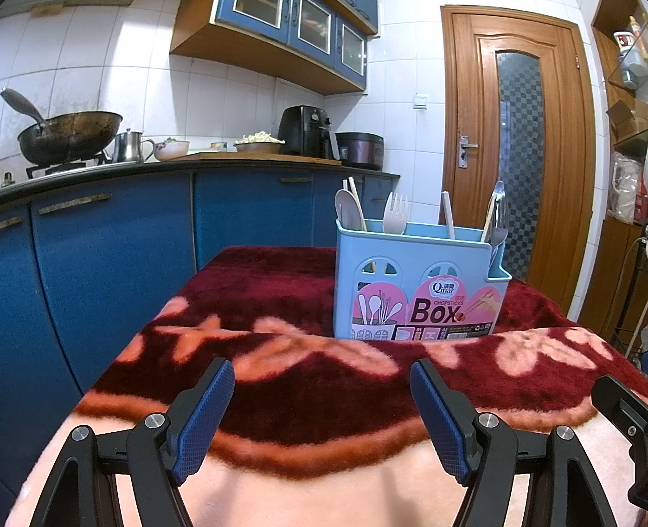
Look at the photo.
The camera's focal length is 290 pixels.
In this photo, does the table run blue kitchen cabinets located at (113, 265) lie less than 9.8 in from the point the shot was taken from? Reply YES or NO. NO
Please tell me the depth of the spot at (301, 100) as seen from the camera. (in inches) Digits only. 60
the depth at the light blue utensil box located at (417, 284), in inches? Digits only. 10
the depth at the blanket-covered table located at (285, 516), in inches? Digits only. 4
